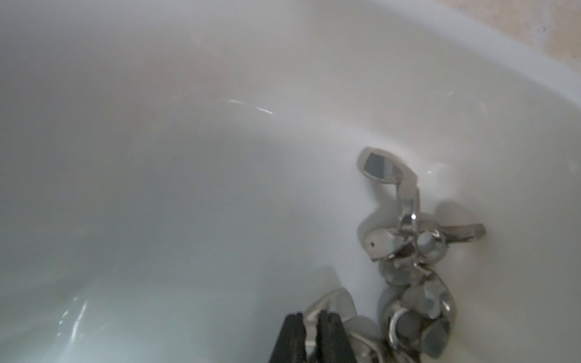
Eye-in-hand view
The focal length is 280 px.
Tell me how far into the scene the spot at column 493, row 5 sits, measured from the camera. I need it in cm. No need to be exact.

approximately 11 cm

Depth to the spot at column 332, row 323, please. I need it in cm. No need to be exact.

approximately 9 cm

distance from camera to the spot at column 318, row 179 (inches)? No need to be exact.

approximately 4 in

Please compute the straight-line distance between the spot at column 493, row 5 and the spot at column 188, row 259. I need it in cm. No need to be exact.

approximately 16 cm

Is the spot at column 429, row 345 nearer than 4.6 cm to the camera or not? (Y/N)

N

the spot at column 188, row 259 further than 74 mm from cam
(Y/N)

Y

